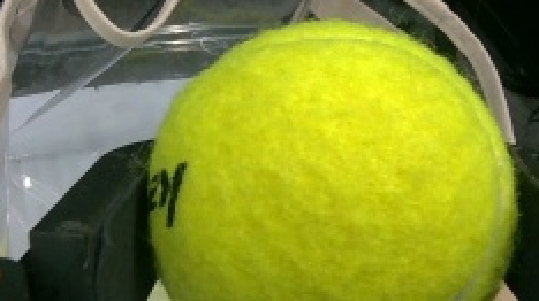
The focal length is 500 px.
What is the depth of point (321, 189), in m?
0.07
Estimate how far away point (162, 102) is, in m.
0.45
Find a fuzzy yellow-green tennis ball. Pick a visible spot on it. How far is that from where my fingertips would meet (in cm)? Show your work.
Where the fingertips would meet: pixel (319, 173), depth ≈ 11.2 cm
Fuzzy yellow-green tennis ball: pixel (330, 205), depth ≈ 7.0 cm
Ahead = object depth − fingertip depth = 7.0 − 11.2 = -4.2 cm
Right of the fingertips ≈ -0.2 cm
Down from the fingertips ≈ 0.2 cm
Distance = √(ahead² + right² + down²) = √((-4.2)² + (-0.2)² + 0.2²) = 4.2 cm
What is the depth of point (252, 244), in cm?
7.3
